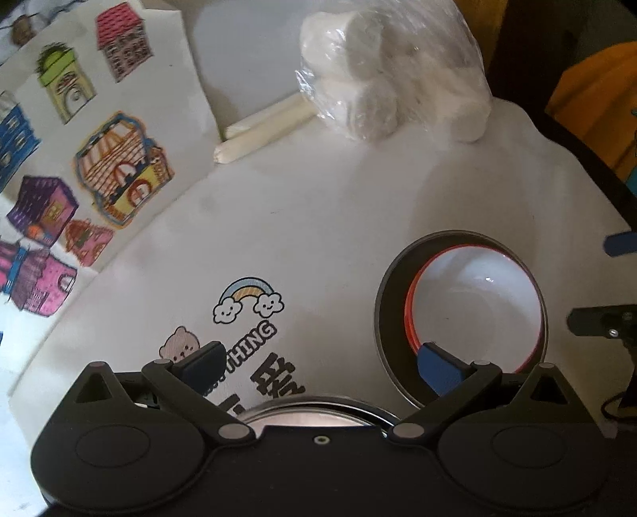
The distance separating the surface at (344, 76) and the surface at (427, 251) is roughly 0.166 m.
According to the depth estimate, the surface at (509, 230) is 0.243 m from the camera.
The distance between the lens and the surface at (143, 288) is 0.243 m.
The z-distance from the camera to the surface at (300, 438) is 0.055 m.
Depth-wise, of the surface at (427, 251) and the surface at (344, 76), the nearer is the surface at (427, 251).
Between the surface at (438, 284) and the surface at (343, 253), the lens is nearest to the surface at (438, 284).
